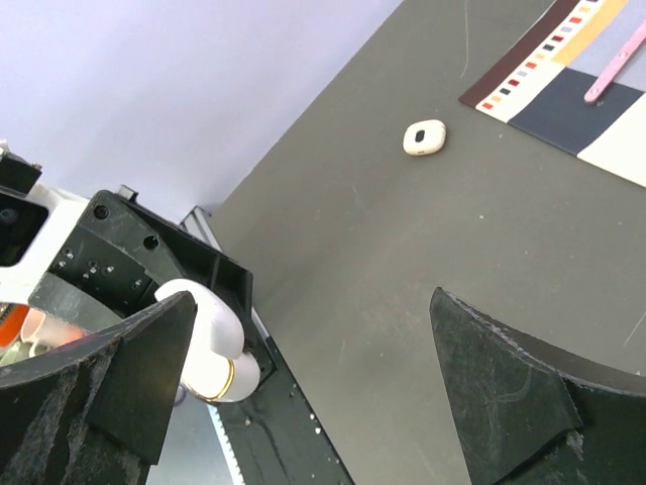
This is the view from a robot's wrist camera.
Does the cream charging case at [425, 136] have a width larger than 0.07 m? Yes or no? no
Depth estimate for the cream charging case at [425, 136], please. ~19.4 in
